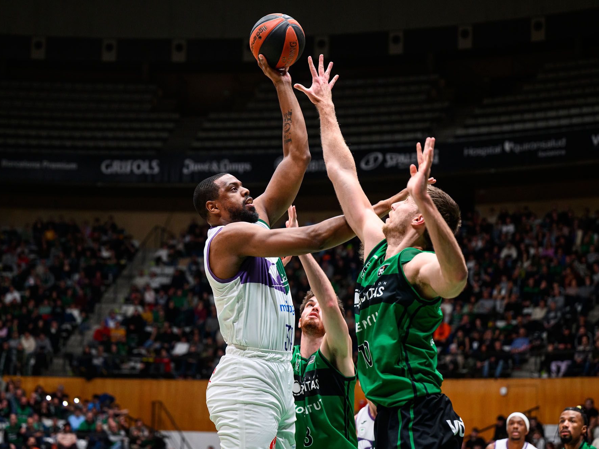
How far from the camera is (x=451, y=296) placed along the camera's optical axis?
11.7 ft

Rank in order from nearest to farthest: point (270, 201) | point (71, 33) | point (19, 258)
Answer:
point (270, 201) → point (19, 258) → point (71, 33)

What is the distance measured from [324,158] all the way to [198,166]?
2099 centimetres

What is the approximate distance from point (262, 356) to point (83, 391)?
16262mm

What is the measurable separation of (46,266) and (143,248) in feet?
11.4

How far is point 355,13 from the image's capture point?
28.3m

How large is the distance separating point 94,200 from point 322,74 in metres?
24.5

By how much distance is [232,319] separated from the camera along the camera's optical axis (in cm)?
471

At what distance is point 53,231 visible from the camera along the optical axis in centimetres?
2536

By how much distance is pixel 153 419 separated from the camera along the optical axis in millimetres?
19483

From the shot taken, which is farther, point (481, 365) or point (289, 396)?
point (481, 365)

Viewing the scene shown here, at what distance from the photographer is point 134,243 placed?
25841 mm

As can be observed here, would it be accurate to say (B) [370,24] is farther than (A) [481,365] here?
Yes

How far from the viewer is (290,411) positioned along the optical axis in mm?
4751

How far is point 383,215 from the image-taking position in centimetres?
465

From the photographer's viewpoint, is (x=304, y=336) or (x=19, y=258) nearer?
(x=304, y=336)

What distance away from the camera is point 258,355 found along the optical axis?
4.67 meters

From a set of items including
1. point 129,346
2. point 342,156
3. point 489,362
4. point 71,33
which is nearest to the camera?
point 342,156

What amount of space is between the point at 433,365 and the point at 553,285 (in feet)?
49.2

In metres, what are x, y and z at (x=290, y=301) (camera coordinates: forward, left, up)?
(4.96, 0.06, -0.51)

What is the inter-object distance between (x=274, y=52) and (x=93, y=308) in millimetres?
18751

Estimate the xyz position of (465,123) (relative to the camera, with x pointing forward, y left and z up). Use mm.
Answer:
(24522, -5351, 3263)

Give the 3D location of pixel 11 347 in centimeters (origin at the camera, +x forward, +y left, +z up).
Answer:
(2003, 754, -323)
